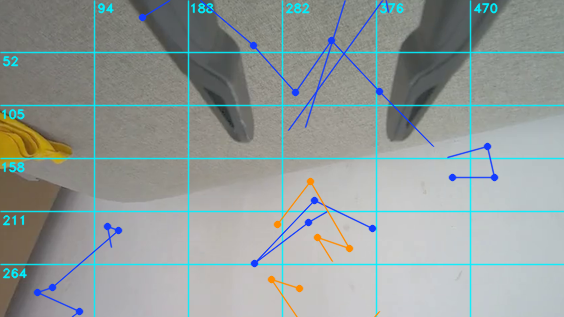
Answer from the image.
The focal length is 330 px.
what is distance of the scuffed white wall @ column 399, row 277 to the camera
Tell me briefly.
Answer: Estimated at 43.0 cm.
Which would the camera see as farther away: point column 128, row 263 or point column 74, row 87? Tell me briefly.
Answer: Point column 128, row 263, I'd say.
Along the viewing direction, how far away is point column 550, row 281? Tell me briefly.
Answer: Somewhere near 33.9 cm.
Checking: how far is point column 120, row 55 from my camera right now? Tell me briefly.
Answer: It's roughly 25.8 cm from the lens.
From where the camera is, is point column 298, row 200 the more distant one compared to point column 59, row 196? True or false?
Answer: False.
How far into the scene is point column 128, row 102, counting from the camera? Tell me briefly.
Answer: I'd say 31.1 cm.
